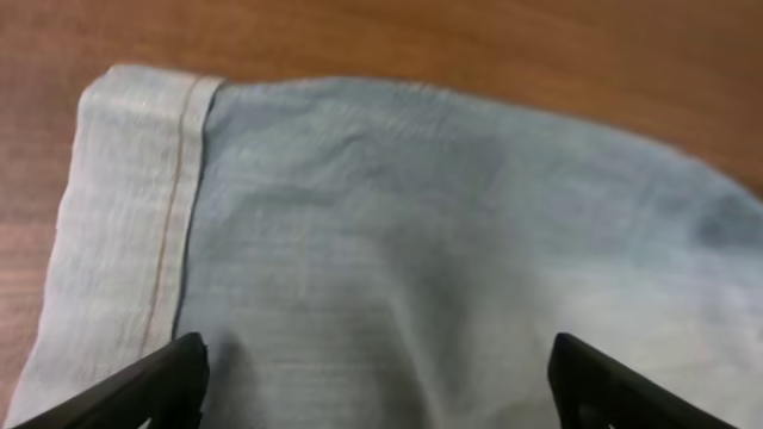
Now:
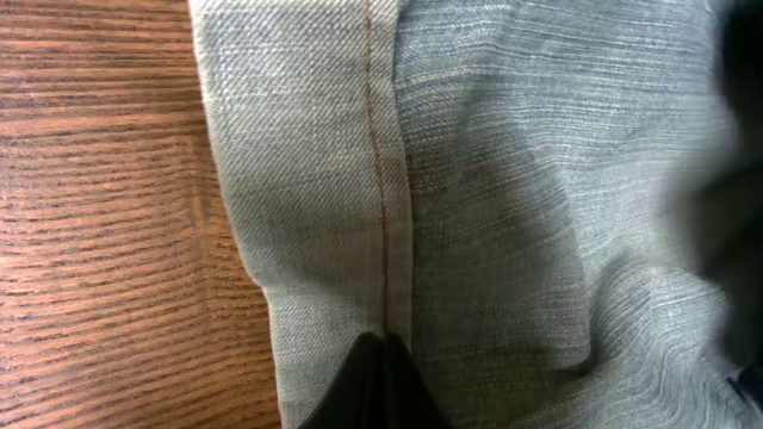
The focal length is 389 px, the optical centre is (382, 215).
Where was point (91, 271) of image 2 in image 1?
out of view
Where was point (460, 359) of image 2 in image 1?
out of view
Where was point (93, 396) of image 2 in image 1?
out of view
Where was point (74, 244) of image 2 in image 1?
out of view
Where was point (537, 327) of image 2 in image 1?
out of view
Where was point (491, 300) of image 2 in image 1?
out of view
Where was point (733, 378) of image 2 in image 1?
out of view
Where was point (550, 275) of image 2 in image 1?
out of view
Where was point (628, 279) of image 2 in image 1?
out of view
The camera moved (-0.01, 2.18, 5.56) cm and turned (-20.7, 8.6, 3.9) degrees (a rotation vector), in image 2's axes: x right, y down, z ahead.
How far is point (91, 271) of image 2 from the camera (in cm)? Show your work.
Same point in image 1: out of view, so can't triangulate
Depth ≈ 7.5 cm
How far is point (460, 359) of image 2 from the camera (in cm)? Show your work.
Same point in image 1: out of view, so can't triangulate
Depth ≈ 11.0 cm
